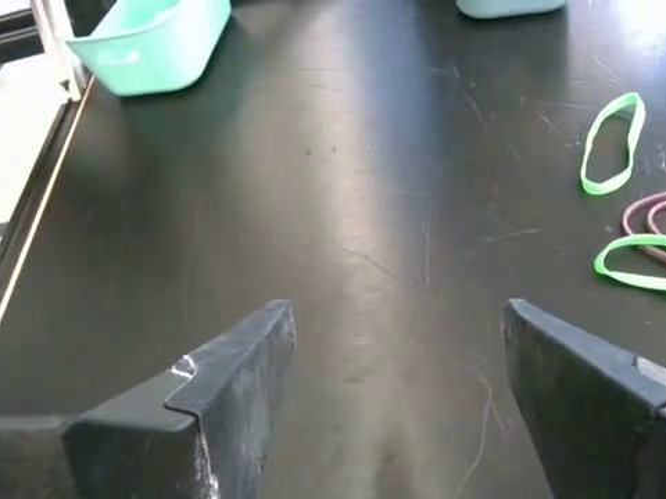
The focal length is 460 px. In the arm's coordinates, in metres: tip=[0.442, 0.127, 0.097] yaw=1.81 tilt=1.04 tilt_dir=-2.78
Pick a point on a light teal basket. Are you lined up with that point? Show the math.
Light teal basket: pixel (150, 43)
Going straight down, the gripper lands at: (441, 442)
Offset right in the picture ≈ -0.184 m
Offset up in the picture ≈ 0.277 m
Picture right, in the arm's axes = (cos(yaw), sin(yaw)) = (cos(1.81), sin(1.81)) = (-0.237, 0.972)
Picture up, in the arm's axes = (-sin(yaw), cos(yaw)) = (-0.972, -0.237)
Move = offset right × picture right + offset up × picture up = -0.184 × (-0.237, 0.972) + 0.277 × (-0.972, -0.237) = (-0.226, -0.244) m
Target = tip + move = (0.442, 0.127) + (-0.226, -0.244) = (0.216, -0.117) m
Distance to move = √((-0.226)² + (-0.244)²) = 0.333 m
Lined up (within 0.02 m)? 0.333 ≥ 0.02, so no
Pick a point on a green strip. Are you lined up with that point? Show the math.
Green strip: pixel (629, 101)
Going straight down, the gripper lands at: (441, 442)
Offset right in the picture ≈ 0.134 m
Offset up in the picture ≈ 0.191 m
Picture right, in the arm's axes = (cos(yaw), sin(yaw)) = (cos(1.81), sin(1.81)) = (-0.237, 0.972)
Picture up, in the arm's axes = (-sin(yaw), cos(yaw)) = (-0.972, -0.237)
Move = offset right × picture right + offset up × picture up = 0.134 × (-0.237, 0.972) + 0.191 × (-0.972, -0.237) = (-0.217, 0.085) m
Target = tip + move = (0.442, 0.127) + (-0.217, 0.085) = (0.225, 0.212) m
Distance to move = √((-0.217)² + 0.085²) = 0.233 m
Lined up (within 0.02 m)? 0.233 ≥ 0.02, so no
